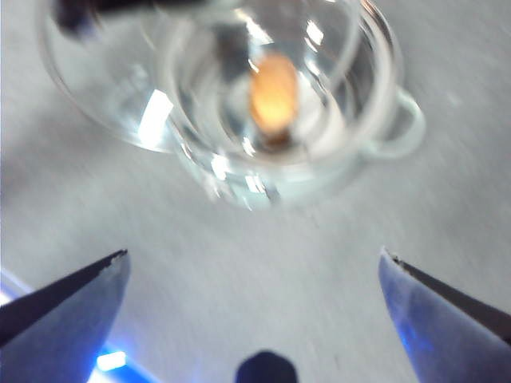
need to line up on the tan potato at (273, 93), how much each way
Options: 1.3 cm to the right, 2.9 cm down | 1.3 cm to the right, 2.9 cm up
1.3 cm to the right, 2.9 cm up
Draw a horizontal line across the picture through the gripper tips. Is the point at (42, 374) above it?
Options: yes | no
no
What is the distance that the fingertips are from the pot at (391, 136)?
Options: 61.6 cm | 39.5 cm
39.5 cm
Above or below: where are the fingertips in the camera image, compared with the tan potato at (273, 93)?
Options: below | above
below
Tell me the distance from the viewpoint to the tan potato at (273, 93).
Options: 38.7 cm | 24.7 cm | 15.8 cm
38.7 cm
